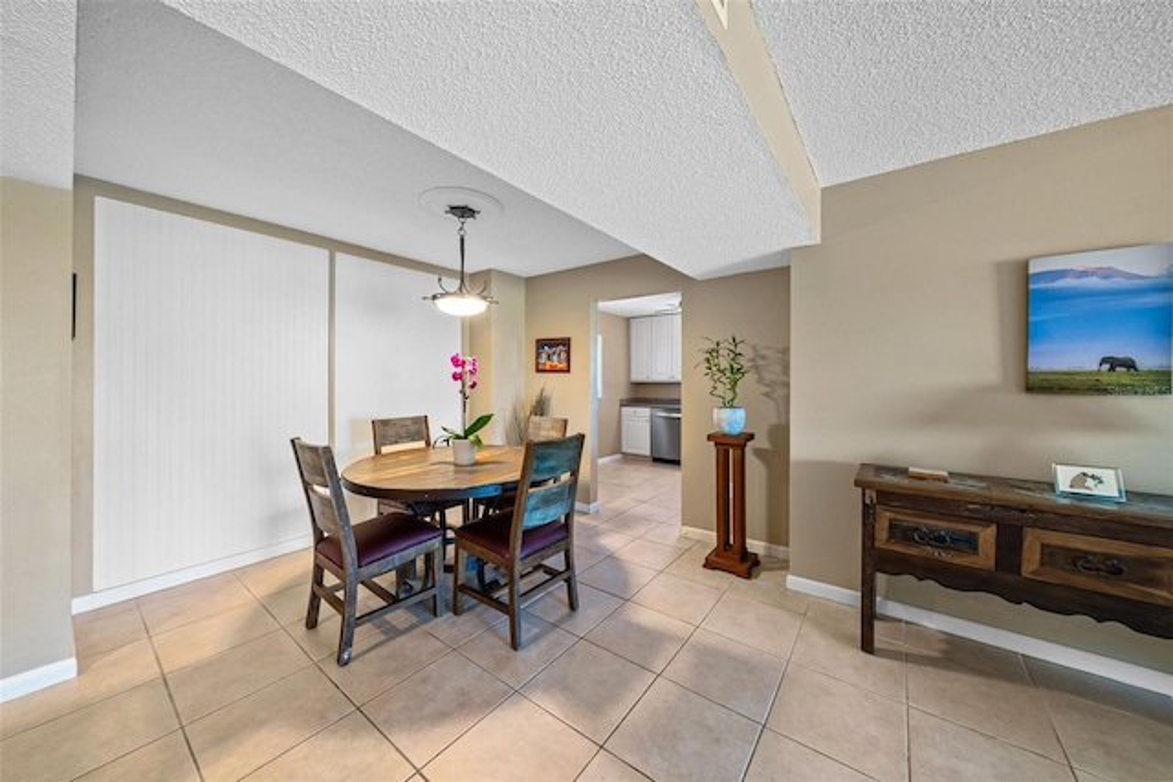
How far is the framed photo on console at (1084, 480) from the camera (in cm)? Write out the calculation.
Edge pixels: (1053, 480), (1124, 485)
Physical size ≈ 27.4 cm
Size in pixels = √((1124 - 1053)² + (485 - 480)²) = 71 px
Focal length ≈ 400 px
Distance = focal length · physical size / size in pixels = 400 · 27.4 / 71 = 154.4 cm
